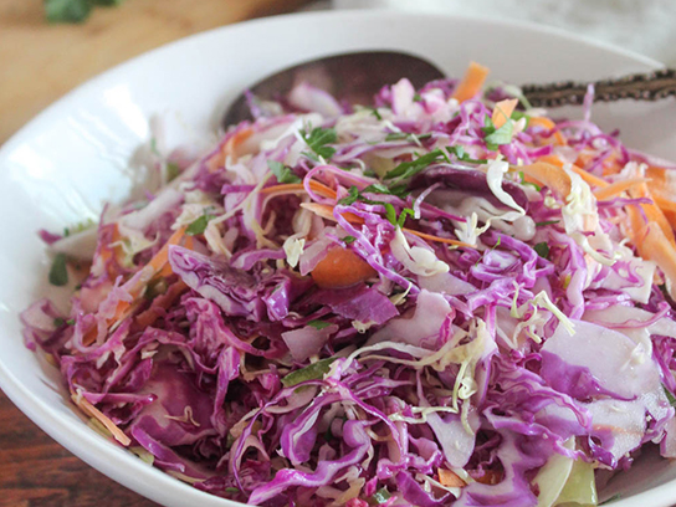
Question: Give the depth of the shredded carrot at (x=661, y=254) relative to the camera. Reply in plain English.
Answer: The picture puts the shredded carrot at (x=661, y=254) at a depth of 38.4 cm.

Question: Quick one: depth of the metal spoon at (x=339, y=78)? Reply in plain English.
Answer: In camera coordinates, the metal spoon at (x=339, y=78) has a depth of 46.2 cm.

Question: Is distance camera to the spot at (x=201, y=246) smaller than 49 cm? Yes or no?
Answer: yes

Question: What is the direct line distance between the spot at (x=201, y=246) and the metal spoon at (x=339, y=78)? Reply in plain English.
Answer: Between the spot at (x=201, y=246) and the metal spoon at (x=339, y=78), the distance is 10.3 cm.

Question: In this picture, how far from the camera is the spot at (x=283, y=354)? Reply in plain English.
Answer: The depth of the spot at (x=283, y=354) is 36.6 cm.

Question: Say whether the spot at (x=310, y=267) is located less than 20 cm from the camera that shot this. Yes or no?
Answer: no

